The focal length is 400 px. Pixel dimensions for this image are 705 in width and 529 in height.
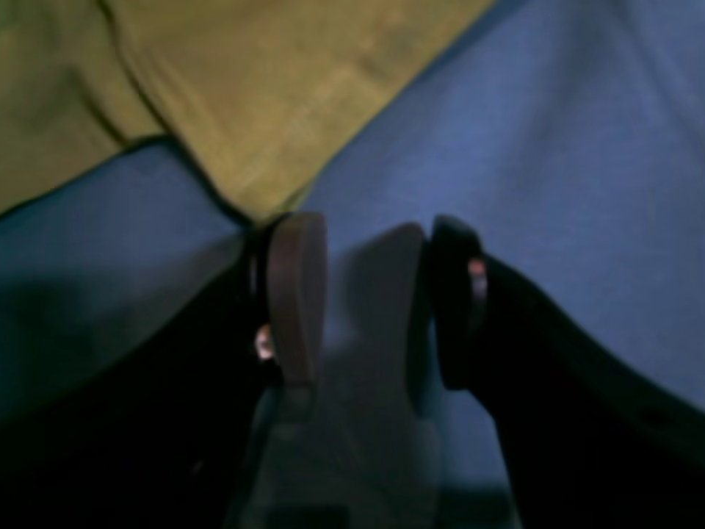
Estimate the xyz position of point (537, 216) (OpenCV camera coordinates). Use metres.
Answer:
(0.054, -0.014, 0.114)

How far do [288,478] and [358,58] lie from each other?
134mm

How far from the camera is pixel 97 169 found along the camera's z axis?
0.154 metres

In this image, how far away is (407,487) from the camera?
0.116 meters

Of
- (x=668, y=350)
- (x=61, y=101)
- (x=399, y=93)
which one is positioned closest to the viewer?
(x=668, y=350)

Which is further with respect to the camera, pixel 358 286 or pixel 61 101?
pixel 61 101

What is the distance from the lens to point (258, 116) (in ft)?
0.447

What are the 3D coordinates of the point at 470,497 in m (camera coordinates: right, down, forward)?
(0.033, 0.066, 0.112)

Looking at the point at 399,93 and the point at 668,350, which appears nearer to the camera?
the point at 668,350

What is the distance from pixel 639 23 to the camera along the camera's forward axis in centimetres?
11.1

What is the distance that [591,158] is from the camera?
11.1 centimetres

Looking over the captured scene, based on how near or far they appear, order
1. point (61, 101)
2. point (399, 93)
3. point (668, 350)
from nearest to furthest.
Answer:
point (668, 350) → point (399, 93) → point (61, 101)

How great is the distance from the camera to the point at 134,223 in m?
0.148

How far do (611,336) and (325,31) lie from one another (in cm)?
12.7

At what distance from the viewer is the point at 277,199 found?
0.438ft

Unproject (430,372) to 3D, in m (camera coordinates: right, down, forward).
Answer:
(0.023, 0.032, 0.118)

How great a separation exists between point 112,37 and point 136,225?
7.0 cm

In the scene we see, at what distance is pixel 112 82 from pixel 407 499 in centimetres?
17.2

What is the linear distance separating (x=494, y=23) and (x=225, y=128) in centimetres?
9.2

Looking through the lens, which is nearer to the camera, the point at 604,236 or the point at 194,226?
the point at 604,236

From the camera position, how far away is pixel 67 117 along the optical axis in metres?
0.155

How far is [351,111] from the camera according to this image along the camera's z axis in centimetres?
13.0
